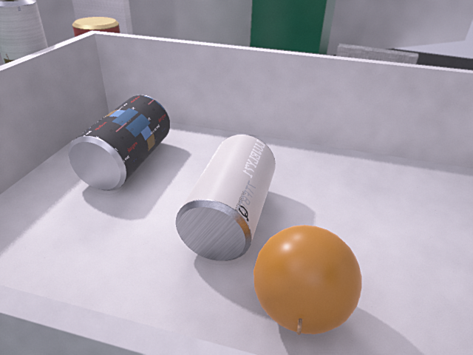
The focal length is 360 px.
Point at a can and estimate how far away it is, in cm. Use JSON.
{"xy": [119, 143], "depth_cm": 37.0}
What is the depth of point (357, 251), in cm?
33.3
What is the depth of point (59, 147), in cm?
46.3
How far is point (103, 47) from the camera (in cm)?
50.0
